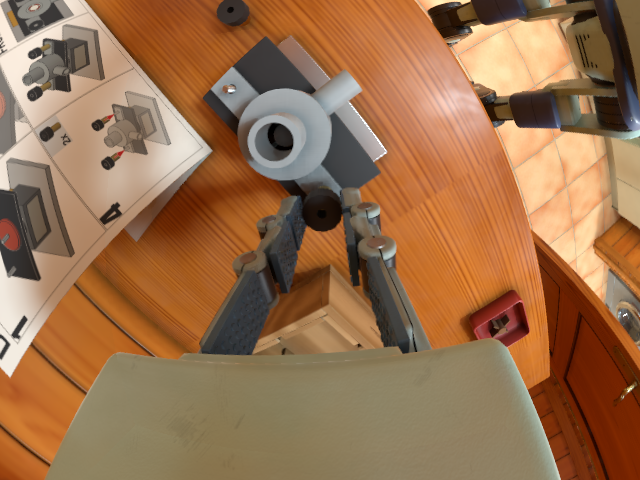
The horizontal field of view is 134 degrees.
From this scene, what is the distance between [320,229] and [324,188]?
28 millimetres

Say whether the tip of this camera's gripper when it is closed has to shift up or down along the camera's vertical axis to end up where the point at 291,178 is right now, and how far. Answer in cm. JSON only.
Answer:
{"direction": "up", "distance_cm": 2.9}

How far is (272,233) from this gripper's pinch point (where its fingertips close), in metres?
0.041

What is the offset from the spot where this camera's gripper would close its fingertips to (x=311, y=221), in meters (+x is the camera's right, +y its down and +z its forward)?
(-0.007, -0.001, 0.014)

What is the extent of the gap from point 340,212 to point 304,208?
0.024 meters

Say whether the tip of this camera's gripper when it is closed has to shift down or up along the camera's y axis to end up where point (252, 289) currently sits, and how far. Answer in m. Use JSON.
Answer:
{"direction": "down", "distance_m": 0.032}

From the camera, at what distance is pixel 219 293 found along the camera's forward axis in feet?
1.227

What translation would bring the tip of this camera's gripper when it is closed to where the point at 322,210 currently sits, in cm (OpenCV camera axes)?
(0.1, -0.9, 2.4)

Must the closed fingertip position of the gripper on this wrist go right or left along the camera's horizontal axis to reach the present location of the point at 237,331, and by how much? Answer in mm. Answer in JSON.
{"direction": "left", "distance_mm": 30}

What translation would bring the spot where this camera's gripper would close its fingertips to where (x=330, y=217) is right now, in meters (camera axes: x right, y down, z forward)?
(0.006, -0.003, 0.011)

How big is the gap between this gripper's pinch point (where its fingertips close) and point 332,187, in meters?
0.051

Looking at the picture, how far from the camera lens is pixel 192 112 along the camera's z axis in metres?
0.252

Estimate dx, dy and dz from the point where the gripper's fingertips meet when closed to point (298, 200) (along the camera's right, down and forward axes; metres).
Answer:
(-0.015, -0.015, 0.009)

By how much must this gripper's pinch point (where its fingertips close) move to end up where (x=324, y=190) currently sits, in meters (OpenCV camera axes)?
(0.002, -0.022, 0.012)

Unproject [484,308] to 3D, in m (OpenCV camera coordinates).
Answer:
(0.252, 0.105, 0.358)

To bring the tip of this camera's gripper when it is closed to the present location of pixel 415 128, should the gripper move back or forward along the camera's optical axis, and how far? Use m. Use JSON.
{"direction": "forward", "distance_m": 0.081}

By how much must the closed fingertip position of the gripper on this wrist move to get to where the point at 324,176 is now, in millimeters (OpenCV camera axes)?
(3, -37, 37)

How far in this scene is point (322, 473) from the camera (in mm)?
28

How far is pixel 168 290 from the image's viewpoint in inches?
14.99

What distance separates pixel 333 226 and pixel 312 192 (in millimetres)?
27
